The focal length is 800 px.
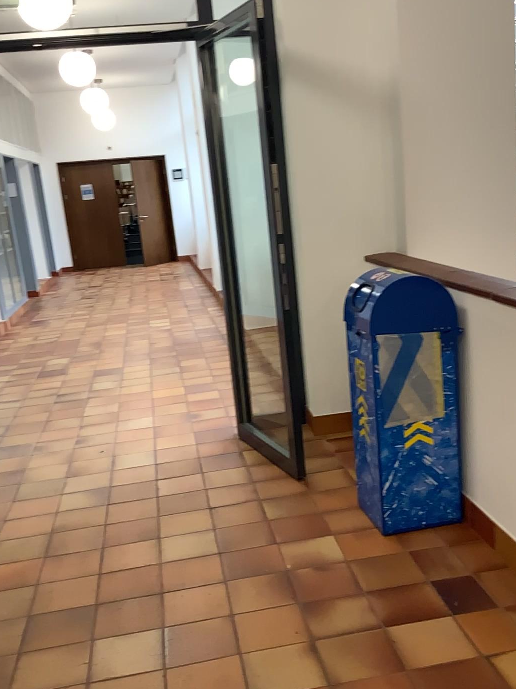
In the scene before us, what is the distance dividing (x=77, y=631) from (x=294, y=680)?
861mm

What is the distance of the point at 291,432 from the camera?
4555 mm

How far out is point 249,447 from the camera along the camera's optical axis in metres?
4.54

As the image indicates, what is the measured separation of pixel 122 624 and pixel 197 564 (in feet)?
1.57

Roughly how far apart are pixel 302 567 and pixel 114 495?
51.3 inches

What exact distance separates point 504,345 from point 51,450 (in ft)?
9.74

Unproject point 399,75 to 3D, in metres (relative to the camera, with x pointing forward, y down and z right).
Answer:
(4.36, -1.45, 0.77)

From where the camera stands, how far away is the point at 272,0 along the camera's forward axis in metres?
4.16

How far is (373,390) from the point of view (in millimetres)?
3329

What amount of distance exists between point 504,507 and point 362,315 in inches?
37.8

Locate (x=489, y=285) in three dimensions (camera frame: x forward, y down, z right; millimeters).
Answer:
(3032, -224, 889)

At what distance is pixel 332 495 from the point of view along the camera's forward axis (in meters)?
3.81

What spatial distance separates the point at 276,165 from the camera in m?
3.81

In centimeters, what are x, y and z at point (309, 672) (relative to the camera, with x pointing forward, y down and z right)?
(245, 103, 16)

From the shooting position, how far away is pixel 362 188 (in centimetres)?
453

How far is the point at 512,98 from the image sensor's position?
432 centimetres

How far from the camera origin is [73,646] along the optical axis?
108 inches

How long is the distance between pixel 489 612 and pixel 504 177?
8.52 ft

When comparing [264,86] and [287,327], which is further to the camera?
[287,327]
